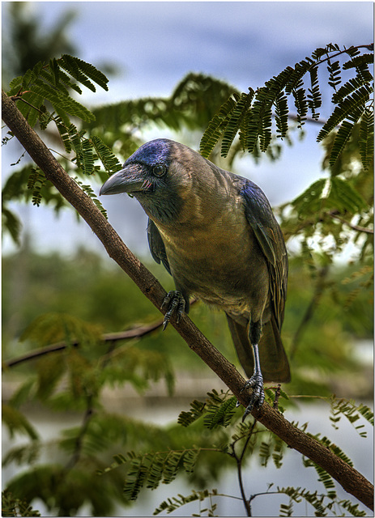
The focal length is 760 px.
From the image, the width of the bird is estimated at 12.2 centimetres.
